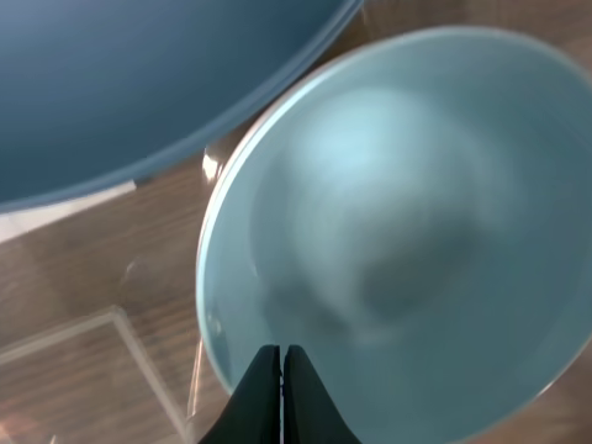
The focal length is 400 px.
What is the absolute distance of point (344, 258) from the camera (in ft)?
0.522

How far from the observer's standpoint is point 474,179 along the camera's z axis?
0.152 m

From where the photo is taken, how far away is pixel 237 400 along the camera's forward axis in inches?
2.63

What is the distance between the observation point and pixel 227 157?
0.481ft

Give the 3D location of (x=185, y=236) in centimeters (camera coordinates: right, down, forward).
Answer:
(-4.2, 0.5, 15.3)

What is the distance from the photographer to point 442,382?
150mm

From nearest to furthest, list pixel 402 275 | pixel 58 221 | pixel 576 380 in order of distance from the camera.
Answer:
pixel 58 221, pixel 402 275, pixel 576 380

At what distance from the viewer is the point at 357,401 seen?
0.482 feet

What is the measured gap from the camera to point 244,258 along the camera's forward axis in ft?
0.467

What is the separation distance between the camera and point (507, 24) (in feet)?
0.506

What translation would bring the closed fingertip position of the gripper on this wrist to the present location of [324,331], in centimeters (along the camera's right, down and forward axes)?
(1.5, 0.9, 6.4)

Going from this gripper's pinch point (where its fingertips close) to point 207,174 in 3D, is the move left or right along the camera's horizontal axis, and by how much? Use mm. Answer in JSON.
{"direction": "left", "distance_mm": 29}

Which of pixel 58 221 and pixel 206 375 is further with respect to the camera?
pixel 206 375

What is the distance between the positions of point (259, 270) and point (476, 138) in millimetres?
91

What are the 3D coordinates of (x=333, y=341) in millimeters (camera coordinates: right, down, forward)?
(15, 47, 159)

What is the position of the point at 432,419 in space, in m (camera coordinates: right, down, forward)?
(0.049, 0.071, 0.143)

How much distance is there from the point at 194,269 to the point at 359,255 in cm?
6.6

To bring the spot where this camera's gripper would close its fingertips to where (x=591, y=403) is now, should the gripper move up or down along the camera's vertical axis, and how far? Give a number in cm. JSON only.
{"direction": "down", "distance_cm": 7.3}

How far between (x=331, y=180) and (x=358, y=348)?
0.068 m

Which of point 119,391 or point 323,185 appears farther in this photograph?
point 119,391

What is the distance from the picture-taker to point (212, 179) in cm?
14.8

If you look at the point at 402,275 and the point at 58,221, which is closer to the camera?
the point at 58,221

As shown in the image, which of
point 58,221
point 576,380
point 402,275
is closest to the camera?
point 58,221

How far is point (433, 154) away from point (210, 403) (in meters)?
0.143

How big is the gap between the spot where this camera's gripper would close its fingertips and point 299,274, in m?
0.062

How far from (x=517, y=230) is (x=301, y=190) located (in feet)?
0.271

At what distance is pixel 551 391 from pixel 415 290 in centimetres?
13.1
